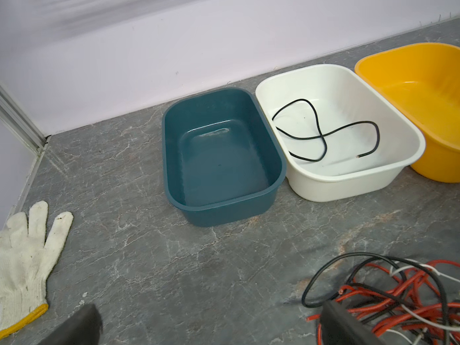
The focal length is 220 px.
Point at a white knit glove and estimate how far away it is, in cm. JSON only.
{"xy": [19, 271], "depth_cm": 33.8}
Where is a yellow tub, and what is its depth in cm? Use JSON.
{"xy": [453, 92], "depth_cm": 37.2}
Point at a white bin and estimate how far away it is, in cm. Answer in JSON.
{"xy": [345, 100], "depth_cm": 39.2}
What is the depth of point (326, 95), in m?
0.42
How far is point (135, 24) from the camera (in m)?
0.47
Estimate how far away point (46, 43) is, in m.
0.47
